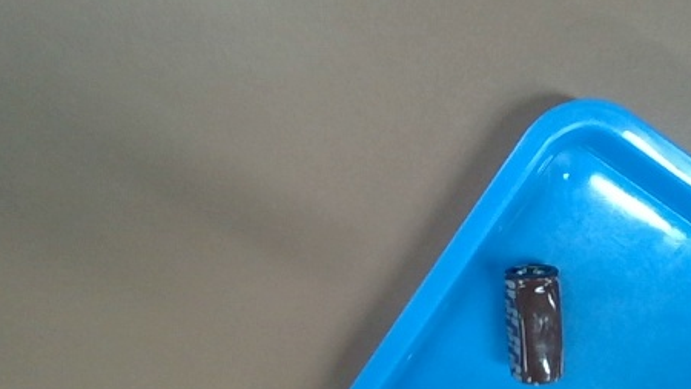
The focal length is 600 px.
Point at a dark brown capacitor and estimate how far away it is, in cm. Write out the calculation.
Pixel: (535, 332)
Edge pixels: (530, 264), (538, 383)
Apparent size = sqrt((538 - 530)**2 + (383 - 264)**2) = 119 px
Physical size ~ 6.4 cm
Depth = focal length * physical size / apparent size = 600 * 6.4 / 119 = 32.3 cm
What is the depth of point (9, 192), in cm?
33.9
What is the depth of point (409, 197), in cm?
33.3
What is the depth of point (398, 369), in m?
0.342
